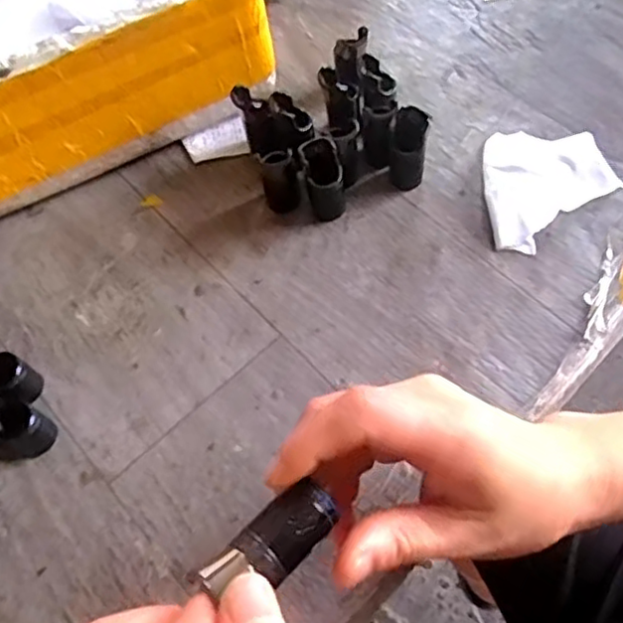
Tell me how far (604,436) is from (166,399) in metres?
0.228

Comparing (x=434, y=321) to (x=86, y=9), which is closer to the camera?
(x=434, y=321)

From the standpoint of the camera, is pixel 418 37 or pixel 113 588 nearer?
pixel 113 588

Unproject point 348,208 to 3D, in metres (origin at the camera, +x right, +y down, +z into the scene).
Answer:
(0.024, -0.068, 0.422)

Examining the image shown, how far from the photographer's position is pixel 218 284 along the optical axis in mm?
405

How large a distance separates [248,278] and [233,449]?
0.105m

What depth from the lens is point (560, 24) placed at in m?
0.478

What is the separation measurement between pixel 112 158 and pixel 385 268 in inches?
7.76

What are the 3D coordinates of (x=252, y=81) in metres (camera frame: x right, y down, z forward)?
(-0.039, -0.156, 0.438)

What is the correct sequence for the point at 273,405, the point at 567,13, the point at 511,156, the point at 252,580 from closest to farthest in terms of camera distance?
the point at 252,580 → the point at 273,405 → the point at 511,156 → the point at 567,13

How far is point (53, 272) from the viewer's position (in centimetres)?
42.2

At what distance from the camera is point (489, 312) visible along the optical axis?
1.241 ft

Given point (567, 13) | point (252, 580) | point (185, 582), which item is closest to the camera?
point (252, 580)

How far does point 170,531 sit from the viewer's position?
344 millimetres

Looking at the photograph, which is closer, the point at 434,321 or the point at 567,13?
the point at 434,321

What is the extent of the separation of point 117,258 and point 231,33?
0.159m

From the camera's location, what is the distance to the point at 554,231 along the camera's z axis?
39.7 cm

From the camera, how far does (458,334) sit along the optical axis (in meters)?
0.374

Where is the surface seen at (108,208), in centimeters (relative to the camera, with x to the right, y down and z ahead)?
(-13.5, -7.0, 44.2)

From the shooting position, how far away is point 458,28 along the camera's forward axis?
19.23 inches

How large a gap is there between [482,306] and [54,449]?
0.252 metres

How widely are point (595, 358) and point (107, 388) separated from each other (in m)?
0.276

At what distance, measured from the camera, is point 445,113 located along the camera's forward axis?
1.477 feet
